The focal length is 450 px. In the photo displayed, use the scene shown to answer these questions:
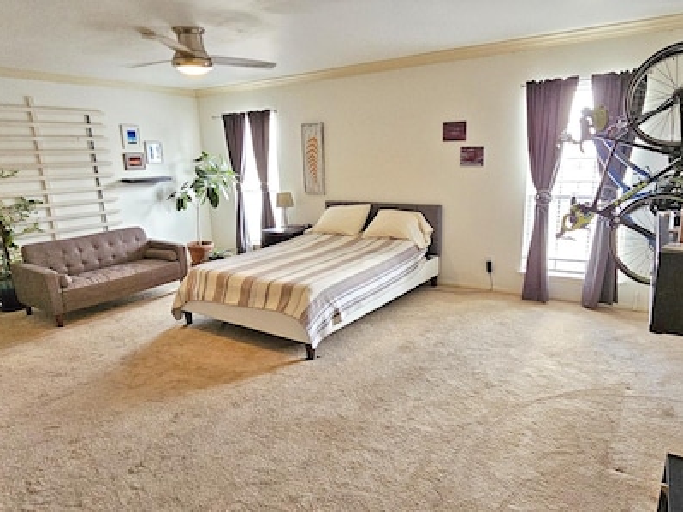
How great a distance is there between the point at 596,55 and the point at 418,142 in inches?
68.8

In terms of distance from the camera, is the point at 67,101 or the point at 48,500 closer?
the point at 48,500

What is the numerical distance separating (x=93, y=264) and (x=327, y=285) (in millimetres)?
2881

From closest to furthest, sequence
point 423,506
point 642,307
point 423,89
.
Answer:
1. point 423,506
2. point 642,307
3. point 423,89

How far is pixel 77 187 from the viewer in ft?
17.3

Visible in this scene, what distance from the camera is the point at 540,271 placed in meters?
4.08

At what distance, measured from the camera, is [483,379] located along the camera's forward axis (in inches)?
110

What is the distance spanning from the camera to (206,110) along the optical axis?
6.39 metres

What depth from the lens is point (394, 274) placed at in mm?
3995

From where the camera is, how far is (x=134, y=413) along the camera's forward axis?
263cm

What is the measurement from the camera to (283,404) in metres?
2.63

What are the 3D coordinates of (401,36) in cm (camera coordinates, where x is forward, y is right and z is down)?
(364, 50, -179)

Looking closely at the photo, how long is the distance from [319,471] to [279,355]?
1.31 meters

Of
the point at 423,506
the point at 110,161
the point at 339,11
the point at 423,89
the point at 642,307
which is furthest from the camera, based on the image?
the point at 110,161

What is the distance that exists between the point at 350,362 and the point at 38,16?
10.1 ft

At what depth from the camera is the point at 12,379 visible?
3.16 meters

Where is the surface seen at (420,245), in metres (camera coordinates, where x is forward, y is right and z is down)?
(4.47, 0.80, -0.10)

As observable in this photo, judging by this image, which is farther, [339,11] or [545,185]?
[545,185]

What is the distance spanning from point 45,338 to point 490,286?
402cm

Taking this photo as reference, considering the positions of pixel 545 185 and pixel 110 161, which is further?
pixel 110 161

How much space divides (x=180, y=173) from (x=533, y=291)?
15.7ft

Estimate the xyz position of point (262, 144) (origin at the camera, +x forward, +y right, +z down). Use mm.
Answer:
(5808, -979, -1416)

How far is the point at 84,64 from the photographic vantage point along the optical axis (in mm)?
4489
